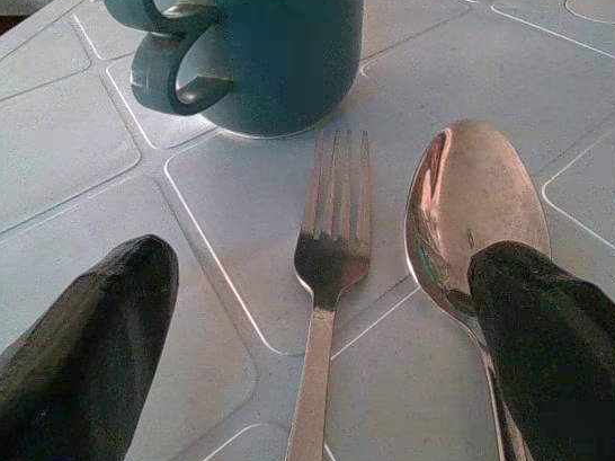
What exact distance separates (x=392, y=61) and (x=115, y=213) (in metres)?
0.145

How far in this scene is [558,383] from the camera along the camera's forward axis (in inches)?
2.84

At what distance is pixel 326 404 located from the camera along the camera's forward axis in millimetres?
107

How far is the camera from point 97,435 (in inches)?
2.54

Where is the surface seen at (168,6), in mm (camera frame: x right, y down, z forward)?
(-42, -67, 135)

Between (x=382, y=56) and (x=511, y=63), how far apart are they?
5.8 cm

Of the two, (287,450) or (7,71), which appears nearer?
(287,450)

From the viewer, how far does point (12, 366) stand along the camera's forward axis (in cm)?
5.8

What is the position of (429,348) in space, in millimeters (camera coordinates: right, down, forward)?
(30, 29, 114)

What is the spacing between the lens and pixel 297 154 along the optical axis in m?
0.168

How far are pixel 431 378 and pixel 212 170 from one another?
0.100m

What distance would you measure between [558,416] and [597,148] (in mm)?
124

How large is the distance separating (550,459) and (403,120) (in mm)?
135

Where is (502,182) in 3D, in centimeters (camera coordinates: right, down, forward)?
(5.8, -1.4, 13.7)

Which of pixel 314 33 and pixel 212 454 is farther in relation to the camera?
pixel 314 33

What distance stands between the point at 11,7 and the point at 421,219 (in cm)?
39.8

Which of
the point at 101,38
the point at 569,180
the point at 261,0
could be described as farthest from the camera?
the point at 101,38

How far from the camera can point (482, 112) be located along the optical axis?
18.4 cm

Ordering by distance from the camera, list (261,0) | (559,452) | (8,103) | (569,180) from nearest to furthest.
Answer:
(559,452)
(261,0)
(569,180)
(8,103)

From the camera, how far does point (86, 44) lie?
0.253 m

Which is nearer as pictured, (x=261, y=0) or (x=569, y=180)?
(x=261, y=0)

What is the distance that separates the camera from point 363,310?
0.124 metres

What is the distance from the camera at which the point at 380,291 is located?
5.02 inches
